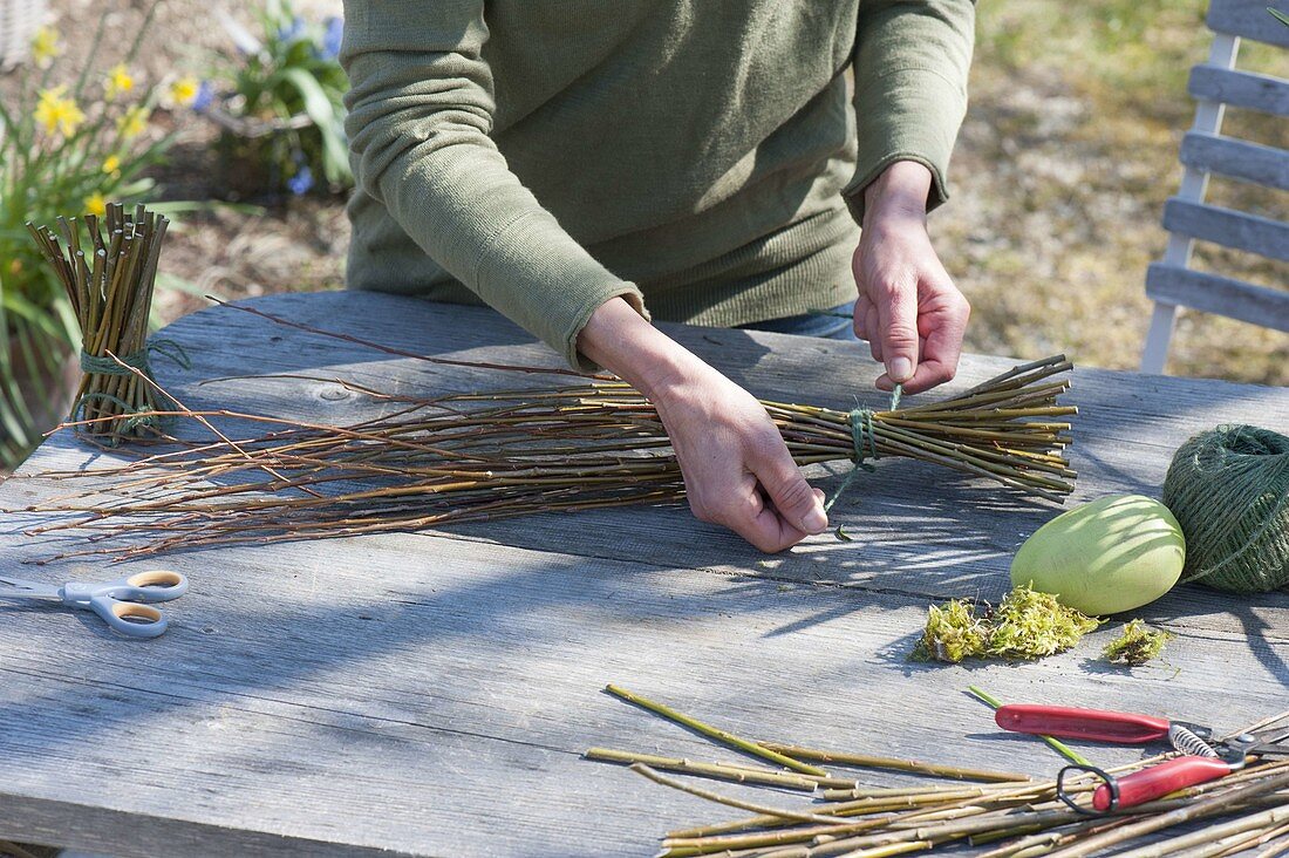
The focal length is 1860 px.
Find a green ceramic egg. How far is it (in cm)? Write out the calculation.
Location: (1105, 555)
Edges: (1013, 571), (1185, 542)
Span in pixels = sqrt((1185 - 1013)^2 + (571 - 542)^2) = 174 px
Physical span ≈ 10.5 cm
Distance from the camera = focal length * physical span / span in pixels = 1860 * 10.5 / 174 = 112.2 cm
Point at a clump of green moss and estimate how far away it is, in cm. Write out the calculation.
Location: (1002, 628)
Edges: (922, 637), (1098, 621)
Span in pixels = sqrt((1098 - 922)^2 + (637 - 621)^2) = 177 px
Physical span ≈ 10.4 cm
Distance from the camera = focal length * physical span / span in pixels = 1860 * 10.4 / 177 = 109.3 cm
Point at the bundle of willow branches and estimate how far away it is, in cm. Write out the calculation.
Location: (527, 457)
Edges: (48, 503), (1069, 410)
Span in pixels = sqrt((1069 - 48)^2 + (503 - 410)^2) = 1025 px
Physical span ≈ 68.4 cm
Distance from the camera = focal length * physical span / span in pixels = 1860 * 68.4 / 1025 = 124.1 cm
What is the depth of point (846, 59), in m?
1.531
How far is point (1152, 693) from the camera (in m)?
1.068
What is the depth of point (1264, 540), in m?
1.119
